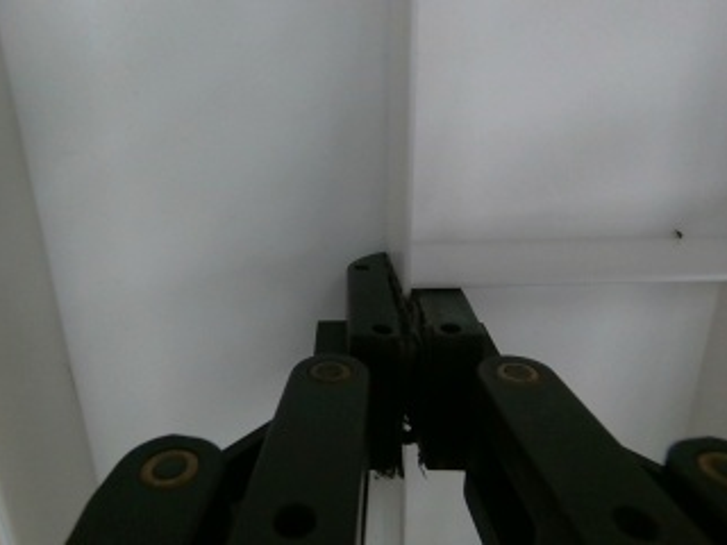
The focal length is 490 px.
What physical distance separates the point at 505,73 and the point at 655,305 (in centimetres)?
6.3

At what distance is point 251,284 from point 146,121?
0.130 feet

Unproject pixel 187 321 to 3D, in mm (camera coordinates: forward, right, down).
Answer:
(111, -40, 11)

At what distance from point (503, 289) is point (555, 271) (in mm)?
15

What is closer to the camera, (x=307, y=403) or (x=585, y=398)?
(x=307, y=403)

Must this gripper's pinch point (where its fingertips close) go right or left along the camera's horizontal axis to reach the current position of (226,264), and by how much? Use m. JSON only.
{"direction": "left", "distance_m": 0.038}

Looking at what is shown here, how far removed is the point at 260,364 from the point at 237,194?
1.59 inches

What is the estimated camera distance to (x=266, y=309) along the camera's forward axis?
0.111m

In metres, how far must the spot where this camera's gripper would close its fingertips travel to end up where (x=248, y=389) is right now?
0.041

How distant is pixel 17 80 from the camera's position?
0.308 ft

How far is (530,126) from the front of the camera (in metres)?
0.101

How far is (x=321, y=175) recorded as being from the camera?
0.335 feet

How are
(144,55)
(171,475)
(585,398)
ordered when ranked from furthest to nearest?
(585,398), (144,55), (171,475)

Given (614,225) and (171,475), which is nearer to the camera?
(171,475)

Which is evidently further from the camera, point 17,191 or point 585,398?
point 585,398

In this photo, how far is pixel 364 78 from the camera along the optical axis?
0.316 ft

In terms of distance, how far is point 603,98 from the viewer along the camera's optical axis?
0.099 meters

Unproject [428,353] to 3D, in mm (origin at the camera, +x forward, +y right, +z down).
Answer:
(75, 10, 12)

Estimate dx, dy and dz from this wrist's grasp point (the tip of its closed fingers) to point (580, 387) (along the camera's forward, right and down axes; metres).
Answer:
(0.008, 0.045, 0.021)

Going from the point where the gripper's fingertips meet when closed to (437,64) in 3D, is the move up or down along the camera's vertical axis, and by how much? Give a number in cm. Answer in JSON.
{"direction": "up", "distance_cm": 4.7}

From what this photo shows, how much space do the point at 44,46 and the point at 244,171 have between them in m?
0.044

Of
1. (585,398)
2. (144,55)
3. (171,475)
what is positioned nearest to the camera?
(171,475)

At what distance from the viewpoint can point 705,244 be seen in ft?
0.348

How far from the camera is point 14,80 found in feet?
0.307

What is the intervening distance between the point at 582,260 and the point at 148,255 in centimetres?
9.2

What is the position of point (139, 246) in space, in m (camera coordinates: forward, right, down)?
(0.105, -0.049, -0.006)

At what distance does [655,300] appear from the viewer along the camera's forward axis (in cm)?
11.4
